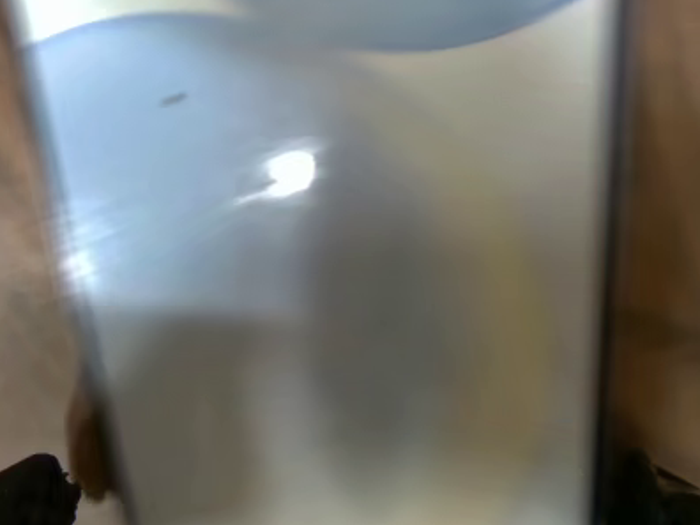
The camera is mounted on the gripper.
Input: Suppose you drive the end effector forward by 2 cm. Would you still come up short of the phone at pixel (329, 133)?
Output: no
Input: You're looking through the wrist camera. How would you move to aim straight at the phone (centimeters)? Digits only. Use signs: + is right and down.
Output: (-0.2, -5.6)
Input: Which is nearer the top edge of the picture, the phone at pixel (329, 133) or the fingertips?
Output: the phone at pixel (329, 133)
